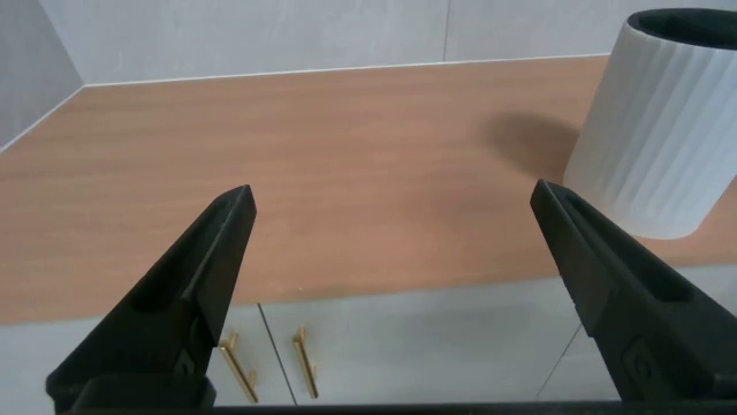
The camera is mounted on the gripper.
> Depth estimate for the spot at pixel <420, 191>, please. Give it in cm. Leave out the unit.
46.6
> Is the spot at pixel <384, 73> in excess of 200 centimetres from the lens?
no
> Is it more than 20 centimetres from the camera to the spot at pixel <479, 271>?
yes
> Estimate the distance between the camera and the spot at pixel <6, 198>. Give it in cm. Leave out the unit.
47.8
